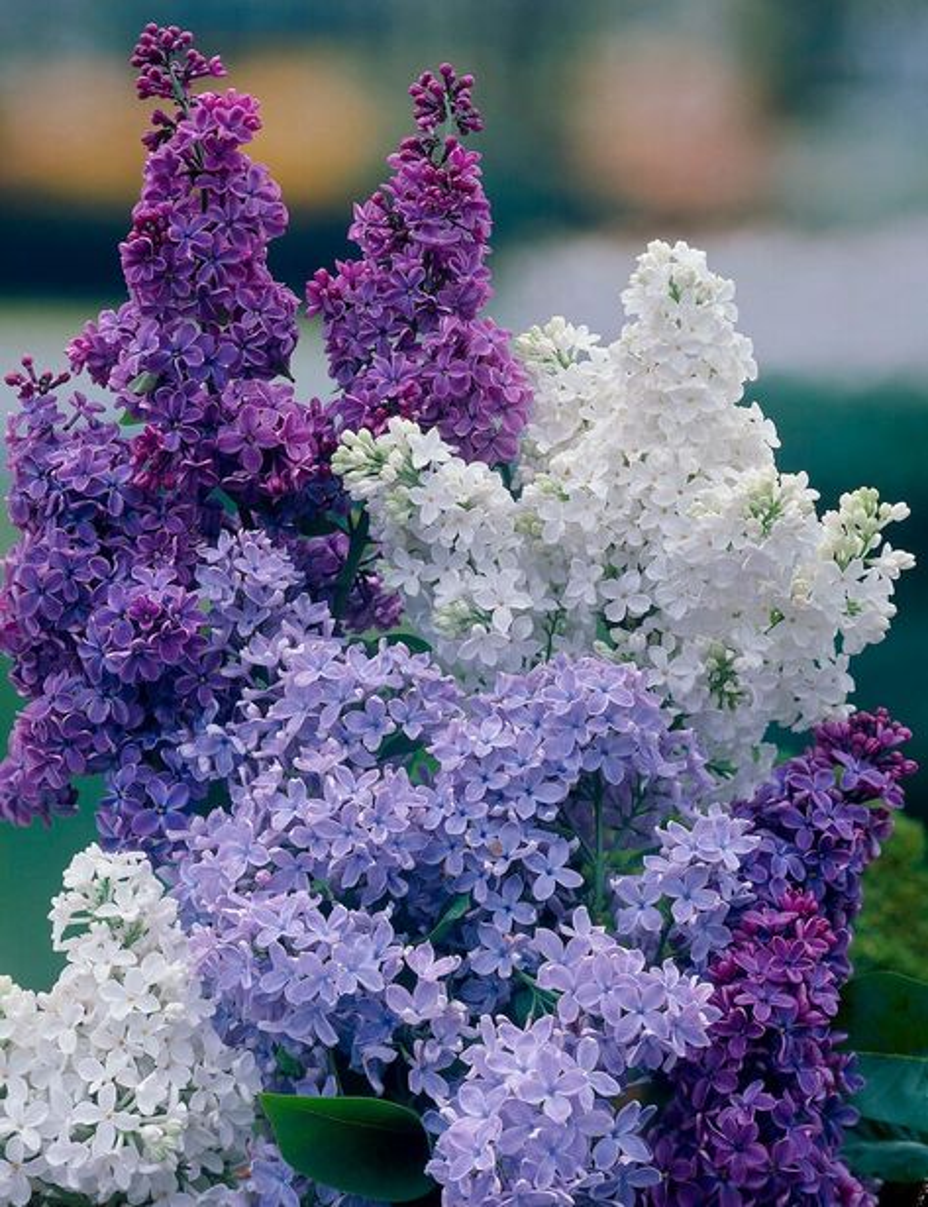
In camera coordinates, the green stem at (599, 852) has a depth of 95cm.
From the lens, the lilac flower cluster at (205, 301) is about 102cm away.
The estimated depth of the white flower cluster at (638, 524) from the camera is 99cm.
